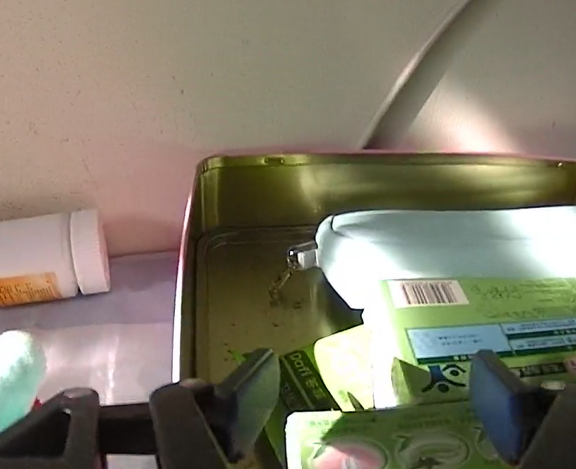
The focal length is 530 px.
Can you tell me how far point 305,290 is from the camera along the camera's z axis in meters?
0.313

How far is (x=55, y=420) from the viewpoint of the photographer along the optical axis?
3.45 inches

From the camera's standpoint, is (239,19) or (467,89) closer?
(239,19)

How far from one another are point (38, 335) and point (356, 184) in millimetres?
221

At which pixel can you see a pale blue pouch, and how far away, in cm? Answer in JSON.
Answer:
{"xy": [484, 247], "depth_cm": 27.7}

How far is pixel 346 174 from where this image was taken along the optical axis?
0.334 meters

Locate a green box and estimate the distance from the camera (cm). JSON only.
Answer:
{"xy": [385, 455], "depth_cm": 16.8}

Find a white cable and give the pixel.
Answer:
(423, 56)

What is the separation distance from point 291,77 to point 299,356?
15.9 cm

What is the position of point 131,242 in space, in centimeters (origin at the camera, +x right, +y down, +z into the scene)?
(-10.6, 0.5, 34.2)

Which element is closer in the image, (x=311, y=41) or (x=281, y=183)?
(x=311, y=41)

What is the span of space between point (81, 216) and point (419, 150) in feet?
0.742

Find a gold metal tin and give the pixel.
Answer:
(189, 279)

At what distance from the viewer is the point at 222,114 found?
1.002ft

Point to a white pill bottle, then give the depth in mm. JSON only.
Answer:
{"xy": [27, 261], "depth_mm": 278}

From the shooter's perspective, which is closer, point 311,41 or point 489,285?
point 489,285

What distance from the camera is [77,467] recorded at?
2.85 inches

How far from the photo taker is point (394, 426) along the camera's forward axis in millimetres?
178

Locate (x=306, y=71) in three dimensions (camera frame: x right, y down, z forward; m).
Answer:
(0.009, -0.096, 0.300)

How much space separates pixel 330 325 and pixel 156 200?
13.6 centimetres

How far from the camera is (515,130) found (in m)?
0.357

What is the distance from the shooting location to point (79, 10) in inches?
9.75
